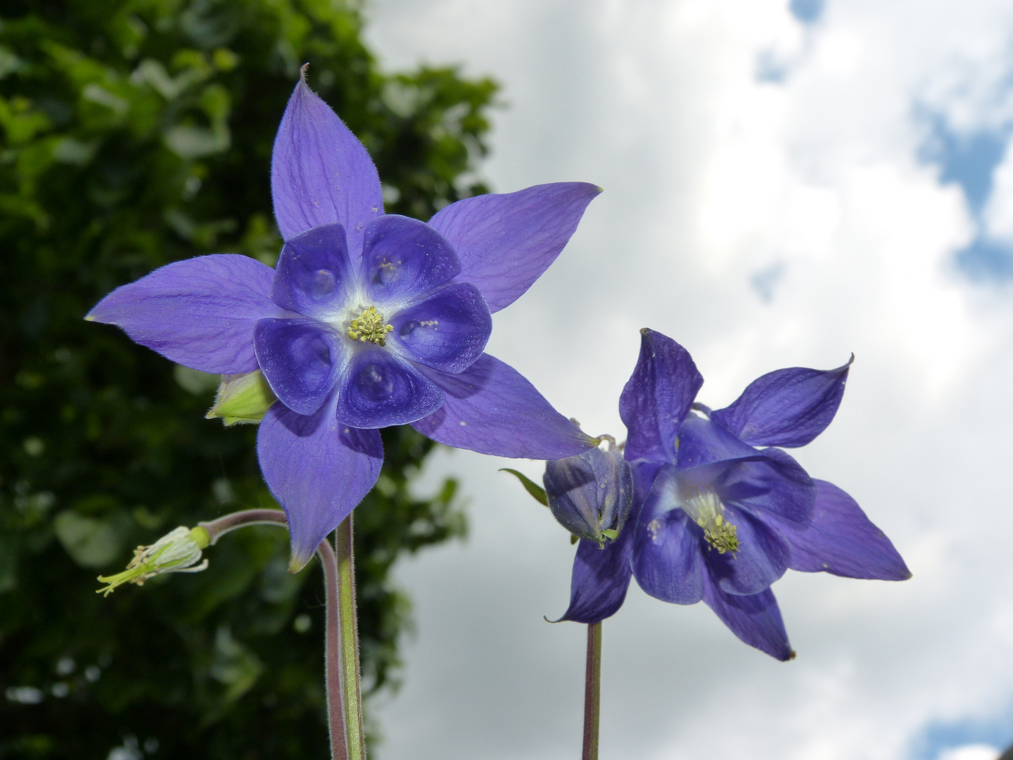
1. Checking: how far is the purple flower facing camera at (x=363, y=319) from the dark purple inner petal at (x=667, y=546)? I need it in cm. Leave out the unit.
4.2
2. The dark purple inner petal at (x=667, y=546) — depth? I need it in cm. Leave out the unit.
13.1
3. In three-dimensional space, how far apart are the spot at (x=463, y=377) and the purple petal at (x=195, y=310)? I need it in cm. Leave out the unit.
2.8
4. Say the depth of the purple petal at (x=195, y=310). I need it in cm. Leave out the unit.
11.5
